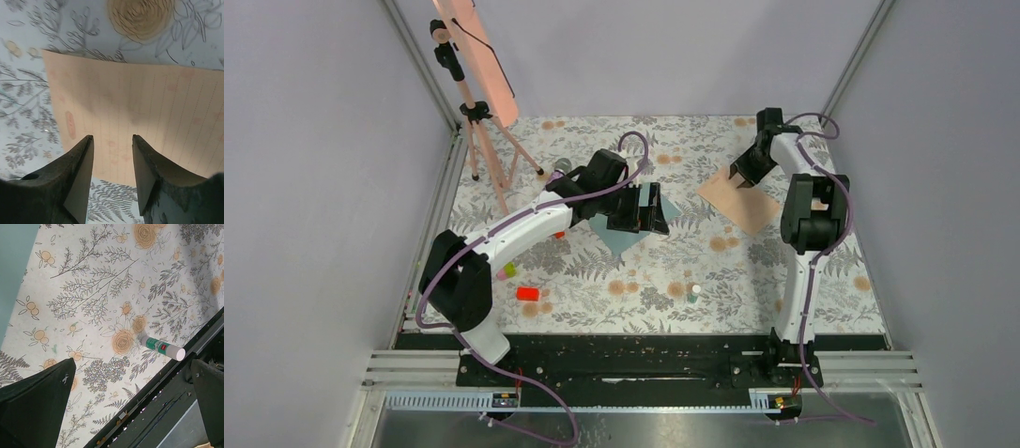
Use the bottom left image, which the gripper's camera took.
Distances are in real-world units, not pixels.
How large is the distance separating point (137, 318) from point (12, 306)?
0.182 meters

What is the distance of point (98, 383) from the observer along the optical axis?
323mm

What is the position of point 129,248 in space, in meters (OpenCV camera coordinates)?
(0.027, -0.129, 0.296)

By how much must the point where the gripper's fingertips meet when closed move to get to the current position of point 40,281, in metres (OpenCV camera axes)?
(-0.098, -0.084, 0.099)

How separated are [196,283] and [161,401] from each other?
25.6cm

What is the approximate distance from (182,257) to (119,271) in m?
0.139

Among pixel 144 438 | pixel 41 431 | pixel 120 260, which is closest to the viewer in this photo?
pixel 41 431

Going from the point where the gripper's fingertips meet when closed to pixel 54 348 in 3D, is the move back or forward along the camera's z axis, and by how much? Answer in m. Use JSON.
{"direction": "forward", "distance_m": 0.125}

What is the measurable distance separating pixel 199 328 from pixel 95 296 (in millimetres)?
262

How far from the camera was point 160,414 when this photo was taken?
1.389ft

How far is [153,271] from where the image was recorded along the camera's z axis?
32.7 centimetres

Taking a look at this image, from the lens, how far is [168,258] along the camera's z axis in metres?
0.337

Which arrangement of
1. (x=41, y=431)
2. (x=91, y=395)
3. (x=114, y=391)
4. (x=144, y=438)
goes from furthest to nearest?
(x=144, y=438)
(x=114, y=391)
(x=91, y=395)
(x=41, y=431)

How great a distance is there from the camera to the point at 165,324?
0.371 m

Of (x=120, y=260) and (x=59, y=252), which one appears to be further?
(x=120, y=260)

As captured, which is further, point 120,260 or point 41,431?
point 120,260

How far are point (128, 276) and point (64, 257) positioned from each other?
98mm

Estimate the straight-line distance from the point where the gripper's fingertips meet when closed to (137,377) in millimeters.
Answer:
226

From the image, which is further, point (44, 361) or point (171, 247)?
point (171, 247)

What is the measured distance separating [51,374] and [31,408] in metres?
0.024

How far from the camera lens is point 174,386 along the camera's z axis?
42.4 centimetres

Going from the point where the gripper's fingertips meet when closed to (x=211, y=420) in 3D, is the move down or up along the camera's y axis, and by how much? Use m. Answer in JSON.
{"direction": "down", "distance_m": 0.027}

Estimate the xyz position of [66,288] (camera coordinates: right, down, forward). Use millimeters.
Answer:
(-57, -61, 264)

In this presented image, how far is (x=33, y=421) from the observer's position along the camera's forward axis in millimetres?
94

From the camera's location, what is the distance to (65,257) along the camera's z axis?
0.836ft

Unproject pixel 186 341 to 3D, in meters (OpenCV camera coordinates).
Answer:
(0.160, 0.011, 0.415)

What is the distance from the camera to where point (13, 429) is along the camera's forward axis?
0.080m
